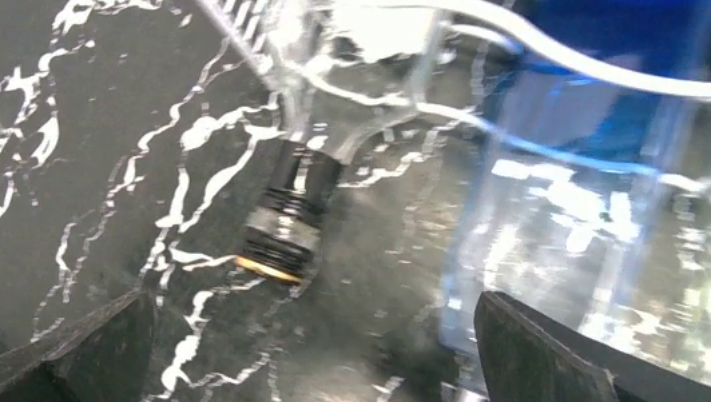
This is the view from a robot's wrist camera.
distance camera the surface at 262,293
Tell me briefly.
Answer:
It's roughly 28.3 centimetres from the lens.
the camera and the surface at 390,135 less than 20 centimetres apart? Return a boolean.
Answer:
false
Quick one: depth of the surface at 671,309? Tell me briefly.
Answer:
Roughly 26.1 centimetres from the viewpoint.
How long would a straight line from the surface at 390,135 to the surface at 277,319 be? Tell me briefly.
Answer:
About 10.6 centimetres, straight-line.
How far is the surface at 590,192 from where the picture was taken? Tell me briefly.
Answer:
I'd estimate 20.2 centimetres.
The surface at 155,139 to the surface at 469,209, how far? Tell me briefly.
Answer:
16.5 centimetres
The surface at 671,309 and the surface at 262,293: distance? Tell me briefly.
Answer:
Just about 18.7 centimetres.
